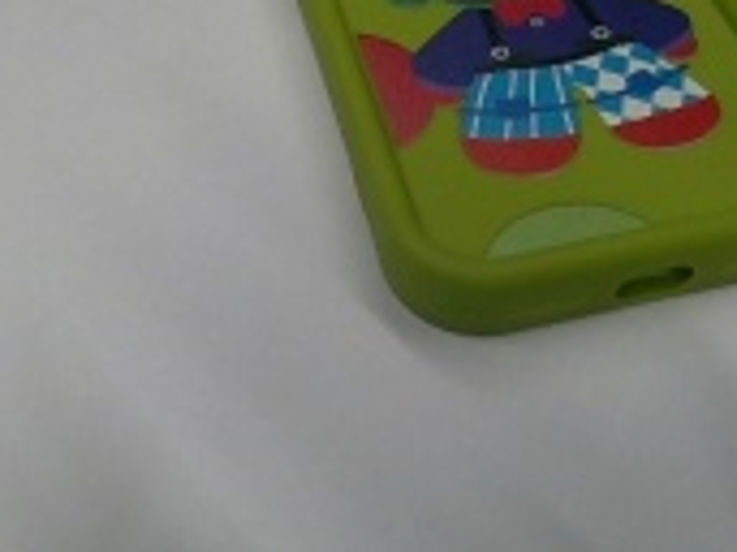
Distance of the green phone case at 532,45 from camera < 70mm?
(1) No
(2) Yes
1
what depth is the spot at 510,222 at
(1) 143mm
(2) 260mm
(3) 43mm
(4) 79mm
1
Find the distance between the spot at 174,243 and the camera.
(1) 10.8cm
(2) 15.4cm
2
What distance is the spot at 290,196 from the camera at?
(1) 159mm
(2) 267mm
1
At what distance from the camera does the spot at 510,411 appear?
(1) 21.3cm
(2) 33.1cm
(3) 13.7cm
3
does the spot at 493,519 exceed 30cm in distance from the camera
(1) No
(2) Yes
1
